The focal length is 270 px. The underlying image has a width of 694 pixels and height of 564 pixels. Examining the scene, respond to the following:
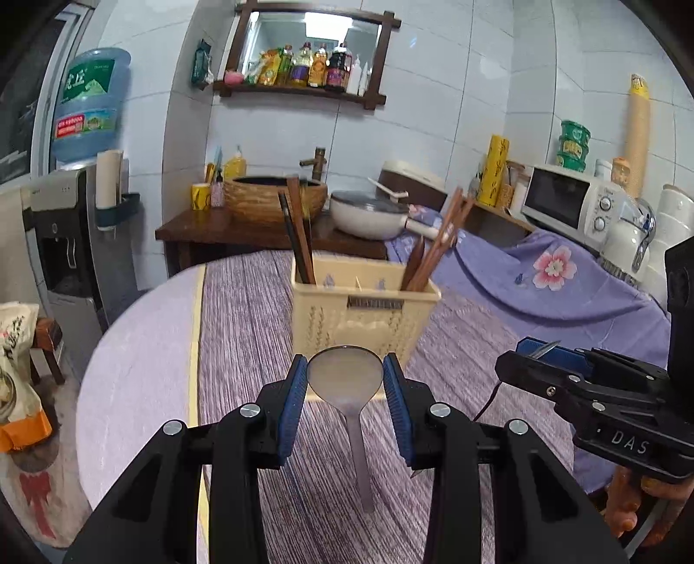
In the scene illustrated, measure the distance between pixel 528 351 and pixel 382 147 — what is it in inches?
47.06

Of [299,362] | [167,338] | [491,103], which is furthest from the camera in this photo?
[491,103]

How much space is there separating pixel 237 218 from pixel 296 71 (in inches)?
27.06

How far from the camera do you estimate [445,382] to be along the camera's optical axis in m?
0.35

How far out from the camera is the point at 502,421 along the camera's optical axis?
0.29 m

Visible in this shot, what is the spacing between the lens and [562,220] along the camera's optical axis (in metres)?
0.71

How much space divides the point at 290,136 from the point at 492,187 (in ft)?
3.17

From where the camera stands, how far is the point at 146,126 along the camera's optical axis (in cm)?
57.6

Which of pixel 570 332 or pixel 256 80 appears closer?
pixel 570 332

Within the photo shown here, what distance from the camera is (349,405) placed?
12.2 centimetres

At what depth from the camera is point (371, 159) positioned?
1133mm

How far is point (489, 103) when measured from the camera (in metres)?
1.01

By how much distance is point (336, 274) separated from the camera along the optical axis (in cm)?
29.3

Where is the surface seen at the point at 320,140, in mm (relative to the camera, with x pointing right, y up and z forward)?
(-118, 682, 1063)

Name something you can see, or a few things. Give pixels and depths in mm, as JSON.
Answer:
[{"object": "caddy", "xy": [362, 315], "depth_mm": 243}]

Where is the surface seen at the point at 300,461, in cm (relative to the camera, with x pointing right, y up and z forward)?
(-4.6, -17.0, 22.5)

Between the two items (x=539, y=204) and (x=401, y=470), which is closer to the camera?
(x=401, y=470)

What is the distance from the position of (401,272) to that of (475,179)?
3.953 feet
